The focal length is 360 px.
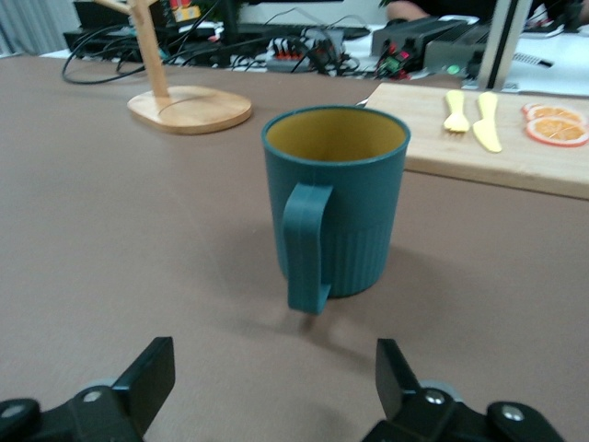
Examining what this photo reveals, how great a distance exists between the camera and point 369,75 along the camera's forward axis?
67.4cm

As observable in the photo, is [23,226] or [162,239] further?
[23,226]

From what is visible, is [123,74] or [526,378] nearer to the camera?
[526,378]

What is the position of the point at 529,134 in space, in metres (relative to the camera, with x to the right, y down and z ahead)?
(0.244, -0.094, 0.371)

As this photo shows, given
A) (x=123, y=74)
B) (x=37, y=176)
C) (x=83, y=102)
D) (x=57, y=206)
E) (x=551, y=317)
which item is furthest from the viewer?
(x=123, y=74)

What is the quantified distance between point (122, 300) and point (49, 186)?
0.21 metres

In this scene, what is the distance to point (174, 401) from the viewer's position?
6.98 inches

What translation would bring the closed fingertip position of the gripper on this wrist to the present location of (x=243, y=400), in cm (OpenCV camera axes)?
(-1.7, 2.5, 1.2)

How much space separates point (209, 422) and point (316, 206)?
0.11m

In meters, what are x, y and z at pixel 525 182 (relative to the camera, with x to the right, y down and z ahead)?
(0.206, -0.038, 0.319)

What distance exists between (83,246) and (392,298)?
23.8 centimetres

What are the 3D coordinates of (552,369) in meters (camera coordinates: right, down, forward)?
(0.131, 0.074, 0.182)

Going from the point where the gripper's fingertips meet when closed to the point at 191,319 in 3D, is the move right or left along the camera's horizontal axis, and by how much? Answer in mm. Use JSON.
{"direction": "left", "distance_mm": 54}

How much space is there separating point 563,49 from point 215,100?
0.80m

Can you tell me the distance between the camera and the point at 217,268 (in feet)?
0.83

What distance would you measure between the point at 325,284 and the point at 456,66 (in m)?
0.60

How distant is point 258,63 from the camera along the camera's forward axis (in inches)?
30.47

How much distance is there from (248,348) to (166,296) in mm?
71

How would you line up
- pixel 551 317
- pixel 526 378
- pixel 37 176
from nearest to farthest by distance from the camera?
1. pixel 526 378
2. pixel 551 317
3. pixel 37 176

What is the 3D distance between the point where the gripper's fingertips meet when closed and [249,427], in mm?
35

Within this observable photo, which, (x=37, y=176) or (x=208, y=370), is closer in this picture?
(x=208, y=370)

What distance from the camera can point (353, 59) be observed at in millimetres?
771

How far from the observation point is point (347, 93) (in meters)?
0.57

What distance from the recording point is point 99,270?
257 millimetres

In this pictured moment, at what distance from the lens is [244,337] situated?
0.676ft

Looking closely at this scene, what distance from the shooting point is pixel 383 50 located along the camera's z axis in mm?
773

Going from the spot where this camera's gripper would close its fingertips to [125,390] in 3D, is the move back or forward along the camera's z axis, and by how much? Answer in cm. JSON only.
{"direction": "back", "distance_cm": 5.0}
